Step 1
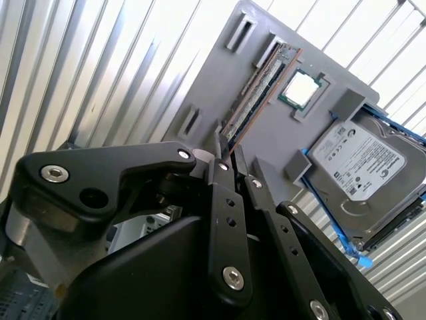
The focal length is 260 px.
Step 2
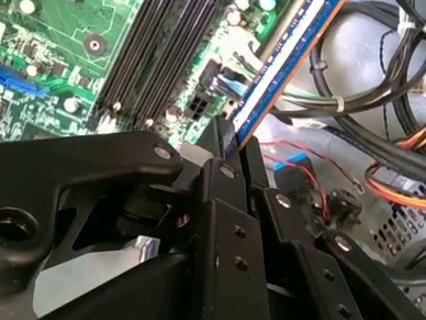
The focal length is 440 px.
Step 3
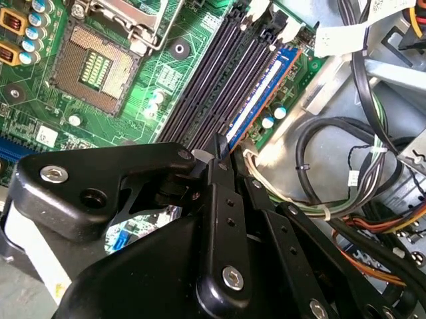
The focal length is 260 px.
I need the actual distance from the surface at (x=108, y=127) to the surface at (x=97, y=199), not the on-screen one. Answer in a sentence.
The vector from the surface at (x=108, y=127) to the surface at (x=97, y=199) has a length of 11.7 centimeters.
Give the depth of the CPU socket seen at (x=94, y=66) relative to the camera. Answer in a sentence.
The CPU socket seen at (x=94, y=66) has a depth from the camera of 15.7 centimeters.
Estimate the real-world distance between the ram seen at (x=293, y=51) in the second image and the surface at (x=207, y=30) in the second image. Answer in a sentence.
Measured point to point, the ram seen at (x=293, y=51) in the second image and the surface at (x=207, y=30) in the second image are 9.7 centimeters apart.
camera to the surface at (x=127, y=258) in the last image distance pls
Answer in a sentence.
The estimated depth of the surface at (x=127, y=258) in the last image from the camera is 6.3 centimeters.
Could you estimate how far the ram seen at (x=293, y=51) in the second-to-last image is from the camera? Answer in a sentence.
From the lens, the ram seen at (x=293, y=51) in the second-to-last image is about 14.6 centimeters away.
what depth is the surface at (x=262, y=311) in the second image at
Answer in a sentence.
From the lens, the surface at (x=262, y=311) in the second image is about 7.4 centimeters away.
